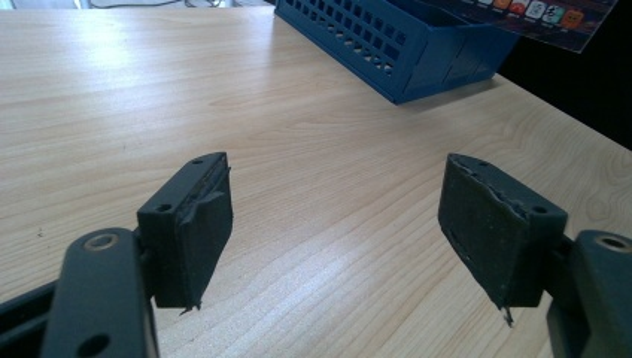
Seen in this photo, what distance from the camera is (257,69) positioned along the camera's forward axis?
1.166 feet

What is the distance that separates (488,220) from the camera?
82mm

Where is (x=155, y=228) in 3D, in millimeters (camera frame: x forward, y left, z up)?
(71, 35, -11)

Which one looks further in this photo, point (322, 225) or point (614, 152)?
point (614, 152)

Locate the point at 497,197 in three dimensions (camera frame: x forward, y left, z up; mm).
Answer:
(79, -45, -5)

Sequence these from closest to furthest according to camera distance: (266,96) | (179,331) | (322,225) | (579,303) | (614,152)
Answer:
(579,303)
(179,331)
(322,225)
(266,96)
(614,152)

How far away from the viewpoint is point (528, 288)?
0.244 ft

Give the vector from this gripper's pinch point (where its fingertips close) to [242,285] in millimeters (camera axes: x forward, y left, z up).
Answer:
(75, 47, -65)

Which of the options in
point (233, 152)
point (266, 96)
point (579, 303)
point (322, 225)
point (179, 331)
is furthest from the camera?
point (266, 96)

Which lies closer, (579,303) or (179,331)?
(579,303)

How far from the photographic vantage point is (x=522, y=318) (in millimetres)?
211

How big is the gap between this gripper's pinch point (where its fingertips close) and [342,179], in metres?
0.16

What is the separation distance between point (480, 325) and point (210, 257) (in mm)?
186

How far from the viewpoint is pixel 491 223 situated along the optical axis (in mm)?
80

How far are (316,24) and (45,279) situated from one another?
1.297ft

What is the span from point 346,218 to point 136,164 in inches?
6.01

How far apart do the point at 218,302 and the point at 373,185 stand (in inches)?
5.91

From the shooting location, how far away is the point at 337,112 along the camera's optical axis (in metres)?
0.33

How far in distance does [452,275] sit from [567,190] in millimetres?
208

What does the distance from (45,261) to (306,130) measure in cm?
20.6

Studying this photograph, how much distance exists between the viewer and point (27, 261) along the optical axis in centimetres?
16.5

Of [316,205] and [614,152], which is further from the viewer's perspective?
[614,152]

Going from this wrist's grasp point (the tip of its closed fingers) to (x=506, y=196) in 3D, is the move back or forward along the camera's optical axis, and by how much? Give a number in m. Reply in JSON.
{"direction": "back", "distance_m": 0.030}

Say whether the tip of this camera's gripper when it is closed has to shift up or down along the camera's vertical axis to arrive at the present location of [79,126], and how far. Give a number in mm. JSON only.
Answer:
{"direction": "up", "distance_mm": 35}

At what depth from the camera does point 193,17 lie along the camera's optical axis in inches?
16.01

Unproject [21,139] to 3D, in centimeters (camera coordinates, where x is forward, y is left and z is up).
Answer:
(21.7, 19.9, 2.7)

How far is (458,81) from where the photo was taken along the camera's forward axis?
44.0cm
